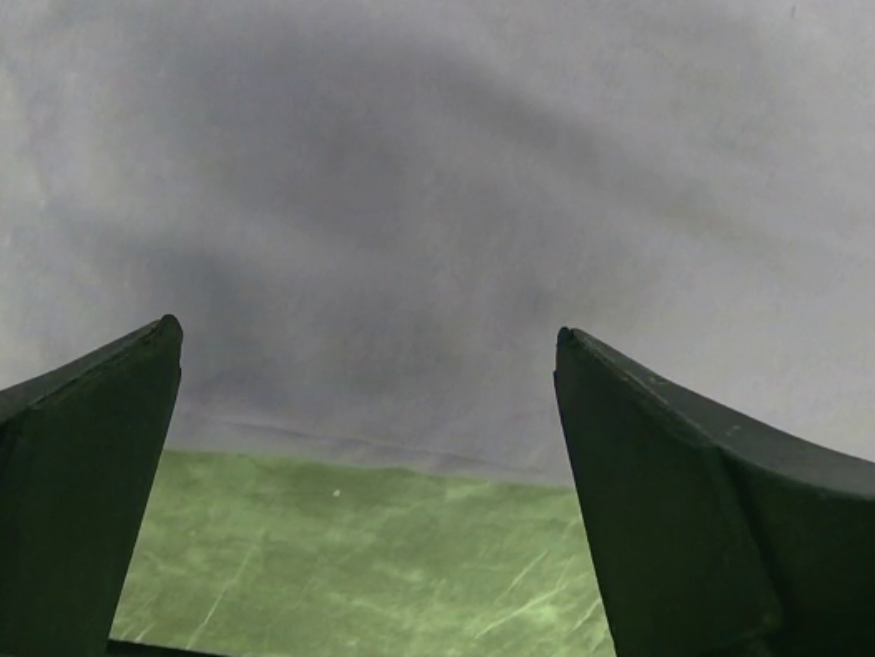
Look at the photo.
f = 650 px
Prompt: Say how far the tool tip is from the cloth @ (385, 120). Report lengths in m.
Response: about 0.056 m

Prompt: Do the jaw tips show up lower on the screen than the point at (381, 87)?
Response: yes

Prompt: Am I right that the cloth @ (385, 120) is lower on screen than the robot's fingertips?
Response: no

